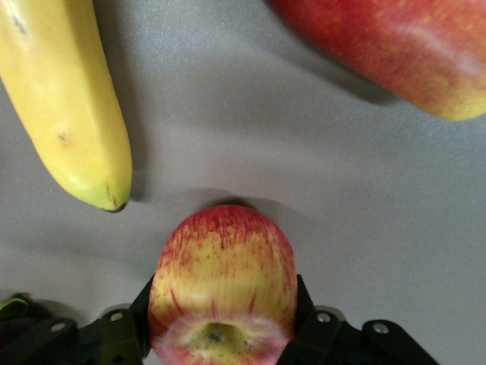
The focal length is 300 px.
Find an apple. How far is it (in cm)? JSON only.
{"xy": [223, 299], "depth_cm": 10.6}
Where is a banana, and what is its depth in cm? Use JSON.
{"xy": [55, 74], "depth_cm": 10.7}
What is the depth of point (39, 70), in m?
0.105
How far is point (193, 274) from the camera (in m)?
0.111
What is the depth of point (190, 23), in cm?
13.0
